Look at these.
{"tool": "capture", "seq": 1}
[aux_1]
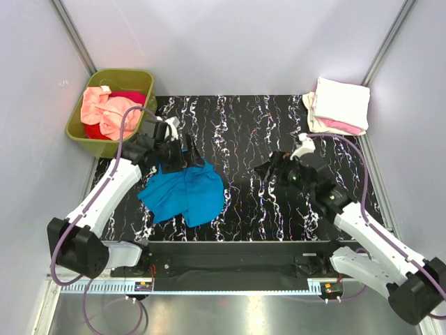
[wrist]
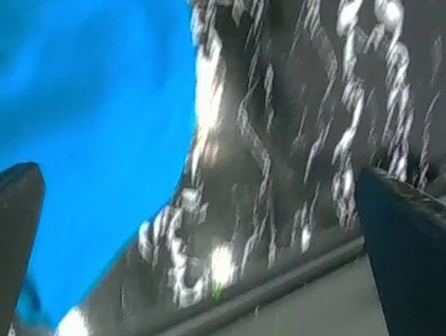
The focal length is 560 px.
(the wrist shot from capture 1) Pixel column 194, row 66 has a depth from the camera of 13 inches.
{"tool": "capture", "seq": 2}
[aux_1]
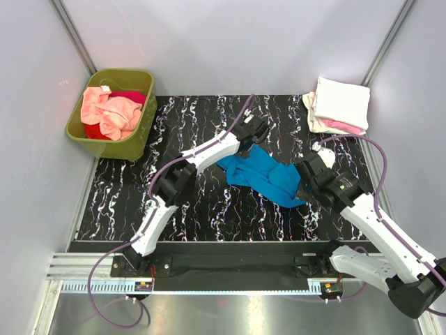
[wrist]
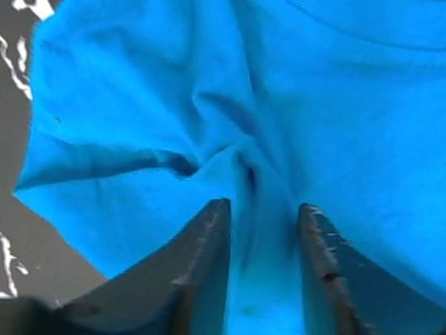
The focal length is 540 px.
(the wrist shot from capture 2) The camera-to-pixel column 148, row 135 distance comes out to 6 inches.
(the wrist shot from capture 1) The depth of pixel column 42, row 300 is 13 inches.
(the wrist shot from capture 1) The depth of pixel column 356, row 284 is 21 inches.
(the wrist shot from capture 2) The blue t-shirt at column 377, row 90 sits 6 inches from the camera.
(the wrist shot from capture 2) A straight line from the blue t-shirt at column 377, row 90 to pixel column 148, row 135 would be 3 inches long.
